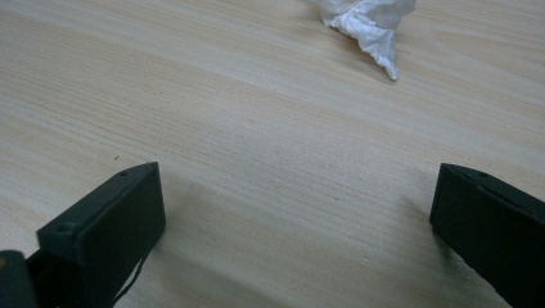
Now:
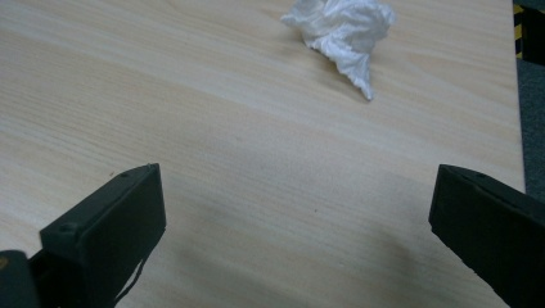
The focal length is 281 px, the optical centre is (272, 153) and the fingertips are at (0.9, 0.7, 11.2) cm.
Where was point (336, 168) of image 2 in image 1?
[358, 153]
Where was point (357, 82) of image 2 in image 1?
[381, 61]
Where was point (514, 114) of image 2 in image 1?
out of view
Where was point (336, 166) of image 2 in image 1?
[358, 151]
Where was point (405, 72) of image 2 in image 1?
[433, 51]
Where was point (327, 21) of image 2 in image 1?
out of view
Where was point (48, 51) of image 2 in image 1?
[54, 33]
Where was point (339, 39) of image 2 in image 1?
[362, 13]
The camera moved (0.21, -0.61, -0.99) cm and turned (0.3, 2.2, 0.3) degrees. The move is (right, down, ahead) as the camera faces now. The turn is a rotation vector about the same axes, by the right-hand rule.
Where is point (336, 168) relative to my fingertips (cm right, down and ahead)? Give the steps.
Same point in image 1: (358, 153)
Lens distortion: small
Without the rotation = (358, 153) rotated by (-0.3, -2.2, -0.3) degrees = (346, 154)
Parallax in y = 154 - 168 = -14 px
Pixels from centre = 154 - 153 = 1 px
Depth = (focal length * move down - pixels from centre * move ahead) / parallax = (281 * (-0.61) - 1 * (-0.99)) / (-14) = (-171.41 - (-0.99)) / (-14) = -170.42 / (-14) = 12.2 cm
Right of the camera = (x - centre x) * depth / focal length = (336 - 272) * 12.2 / 281 = 2.8 cm
Down from the camera = (y - centre y) * depth / focal length = (168 - 153) * 12.2 / 281 = 0.7 cm
Offset = (right, down, depth) - fingertips = (2.8, 0.7, 12.2) - (0.9, 0.7, 11.2) = (1.9, 0.0, 1.0) cm
Is that point where the fingertips would close? maybe
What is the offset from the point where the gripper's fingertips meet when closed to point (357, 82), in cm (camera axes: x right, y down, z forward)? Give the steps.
Same point in image 1: (381, 61)
Lens distortion: small
Without the rotation = (381, 61) rotated by (-0.3, -2.2, -0.3) degrees = (368, 63)
Parallax in y = 63 - 82 = -19 px
Pixels from centre = 63 - 153 = -90 px
Depth = (focal length * move down - pixels from centre * move ahead) / parallax = (281 * (-0.61) - (-90) * (-0.99)) / (-19) = (-171.41 - 89.1) / (-19) = -260.51 / (-19) = 13.7 cm
Right of the camera = (x - centre x) * depth / focal length = (357 - 272) * 13.7 / 281 = 4.1 cm
Down from the camera = (y - centre y) * depth / focal length = (82 - 153) * 13.7 / 281 = -3.5 cm
Offset = (right, down, depth) - fingertips = (4.1, -3.5, 13.7) - (0.9, 0.7, 11.2) = (3.2, -4.2, 2.5) cm
Is that point where the fingertips would close? no
